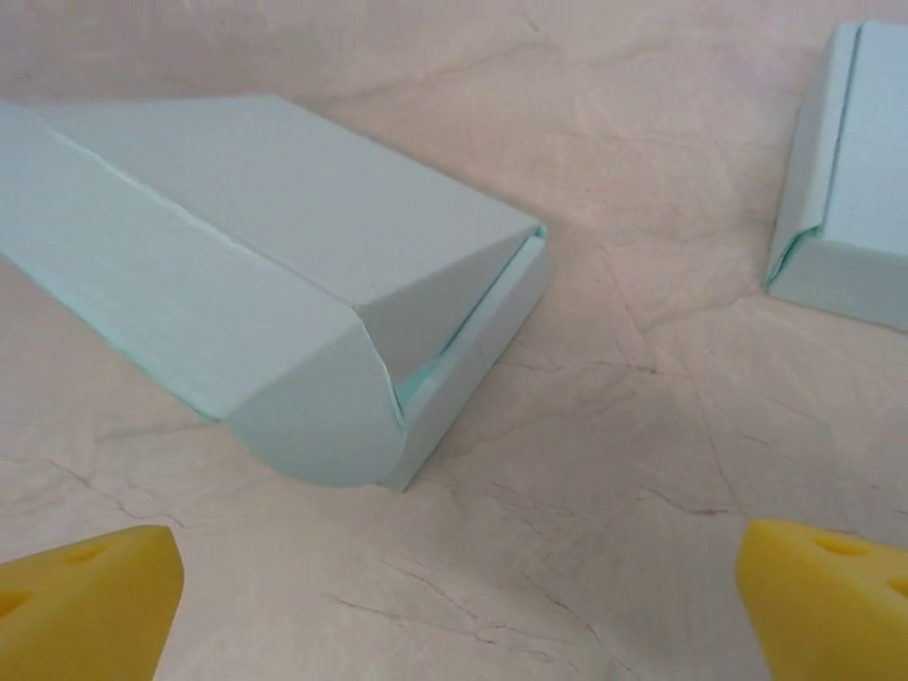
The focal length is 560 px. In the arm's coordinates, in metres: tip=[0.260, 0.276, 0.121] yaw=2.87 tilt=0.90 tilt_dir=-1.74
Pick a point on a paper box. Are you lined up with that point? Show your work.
Paper box: at (840, 244)
Spot straight below the gripper: (497, 578)
Error right in the picture ≈ 0.119 m
Error up in the picture ≈ 0.098 m
Picture right, in the arm's axes = (cos(yaw), sin(yaw)) = (cos(2.87), sin(2.87)) = (-0.963, 0.268)
Picture up, in the arm's axes = (-sin(yaw), cos(yaw)) = (-0.268, -0.963)
Move = error right × picture right + error up × picture up = 0.119 × (-0.963, 0.268) + 0.098 × (-0.268, -0.963) = (-0.141, -0.062) m
New position = tip + move = (0.260, 0.276) + (-0.141, -0.062) = (0.119, 0.214) m
Length of the move = √((-0.141)² + (-0.062)²) = 0.154 m
Lined up (within 0.02 m)? 0.154 ≥ 0.02, so no
